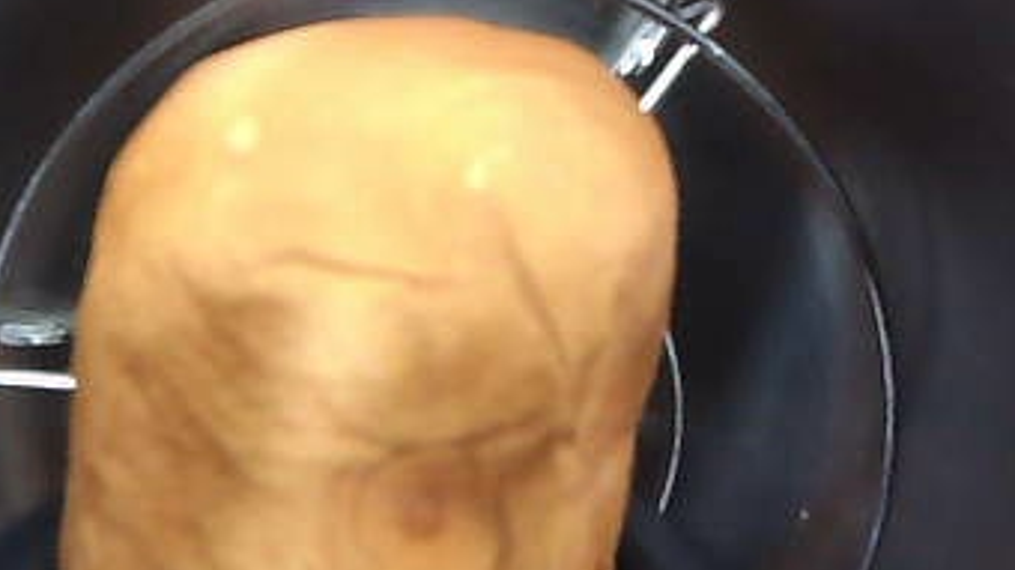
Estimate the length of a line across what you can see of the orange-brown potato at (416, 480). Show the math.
Actual span ≈ 4.1 cm
Endpoints: (69, 455), (629, 496)
Apparent span = √((629 - 69)² + (496 - 455)²) = 561 px
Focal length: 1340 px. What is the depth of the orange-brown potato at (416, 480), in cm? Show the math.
Depth = focal length · actual span / apparent span = 1340 · 4.1 / 561 = 9.8 cm
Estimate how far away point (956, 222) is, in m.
0.127
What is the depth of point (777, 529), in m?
0.146
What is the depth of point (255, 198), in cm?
9.2
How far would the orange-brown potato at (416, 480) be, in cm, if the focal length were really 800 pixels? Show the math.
Depth = focal length · actual span / apparent span = 800 · 4.1 / 561 = 5.8 cm
